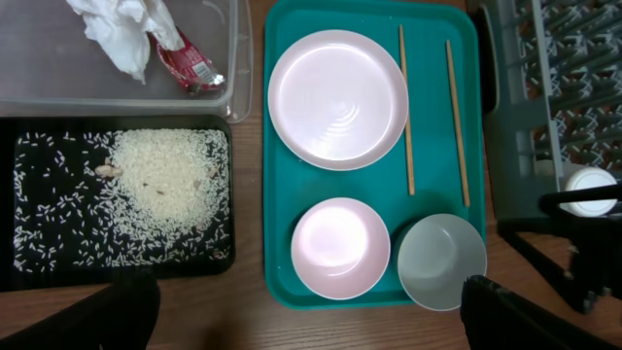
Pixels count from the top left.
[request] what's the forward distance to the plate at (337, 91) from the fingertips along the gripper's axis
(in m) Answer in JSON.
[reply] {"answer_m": 0.363}
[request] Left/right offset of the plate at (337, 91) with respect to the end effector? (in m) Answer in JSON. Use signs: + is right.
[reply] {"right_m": 0.034}
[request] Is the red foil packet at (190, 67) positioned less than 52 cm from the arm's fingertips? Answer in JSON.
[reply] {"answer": true}
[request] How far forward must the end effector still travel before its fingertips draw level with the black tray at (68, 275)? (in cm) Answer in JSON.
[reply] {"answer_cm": 20.9}
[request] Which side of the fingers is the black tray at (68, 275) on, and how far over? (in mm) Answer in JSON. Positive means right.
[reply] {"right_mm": -289}
